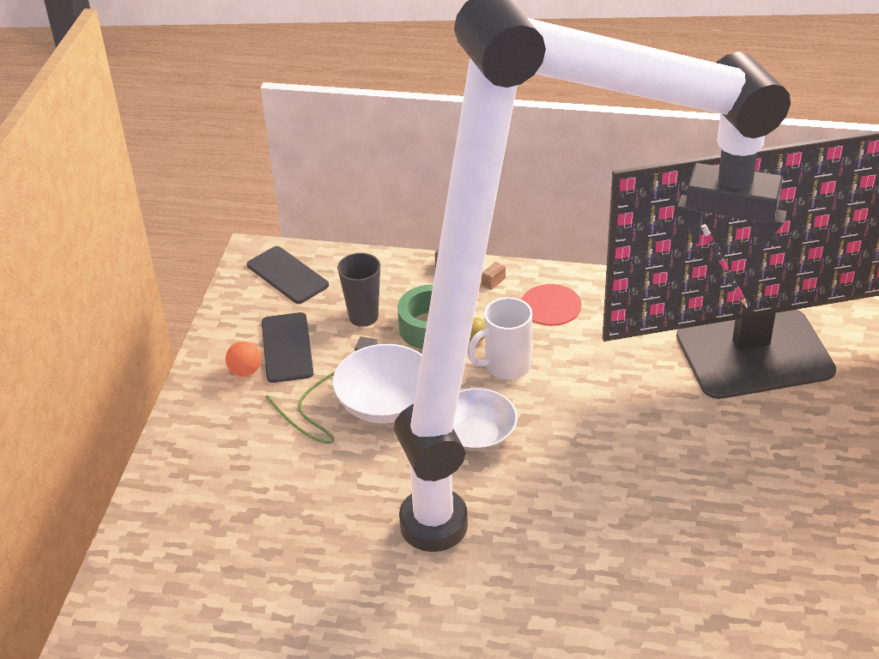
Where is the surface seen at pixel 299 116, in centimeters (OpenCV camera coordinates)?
(-26.9, -40.8, 268.0)

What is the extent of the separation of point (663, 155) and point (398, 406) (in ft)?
2.525

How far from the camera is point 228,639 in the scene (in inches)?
73.84

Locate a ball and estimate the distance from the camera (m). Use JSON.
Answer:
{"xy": [243, 359], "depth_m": 2.212}

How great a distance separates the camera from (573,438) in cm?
212.5

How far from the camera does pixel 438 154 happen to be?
8.803 feet

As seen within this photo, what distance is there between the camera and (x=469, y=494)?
2.050 m

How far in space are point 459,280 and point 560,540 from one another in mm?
489

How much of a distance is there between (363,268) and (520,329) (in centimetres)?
31.1

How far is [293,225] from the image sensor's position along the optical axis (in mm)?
2867

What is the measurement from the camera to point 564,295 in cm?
236.5

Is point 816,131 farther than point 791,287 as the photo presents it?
Yes

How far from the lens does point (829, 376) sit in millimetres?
2194

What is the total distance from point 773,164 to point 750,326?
322 millimetres

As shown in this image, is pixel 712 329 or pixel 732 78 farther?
pixel 712 329

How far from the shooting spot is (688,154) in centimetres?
258.2

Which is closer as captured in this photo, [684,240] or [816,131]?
[684,240]

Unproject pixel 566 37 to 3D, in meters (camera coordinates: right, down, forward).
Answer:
(0.139, -0.319, 1.529)
